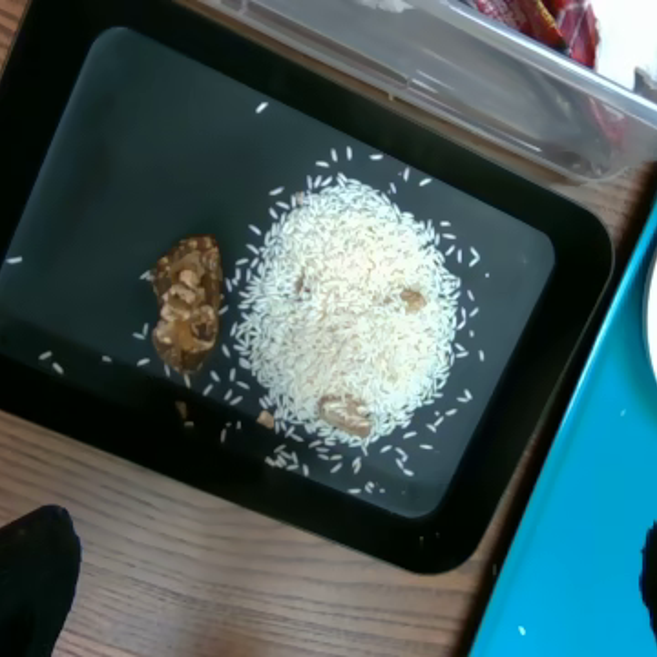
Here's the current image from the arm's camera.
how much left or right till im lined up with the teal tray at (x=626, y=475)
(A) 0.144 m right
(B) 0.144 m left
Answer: A
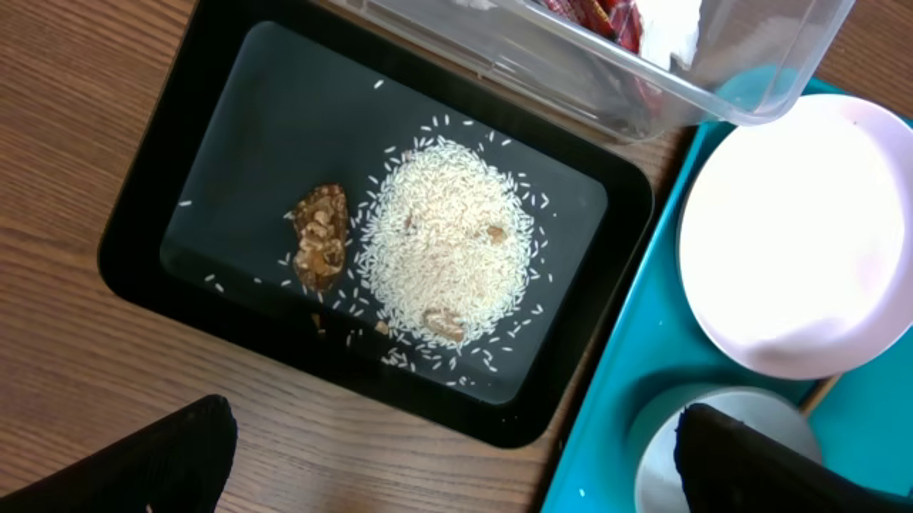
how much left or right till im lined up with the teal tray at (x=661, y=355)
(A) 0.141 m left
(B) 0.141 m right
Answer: B
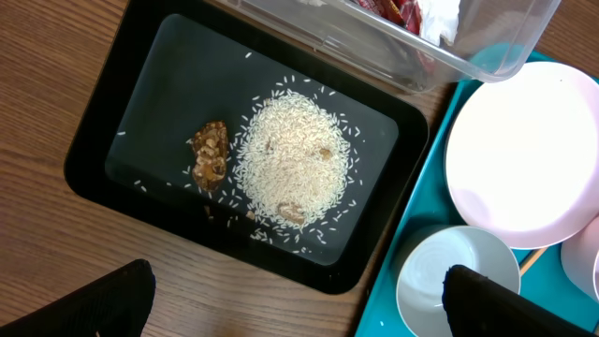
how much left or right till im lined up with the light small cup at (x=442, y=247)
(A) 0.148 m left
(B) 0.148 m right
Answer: B
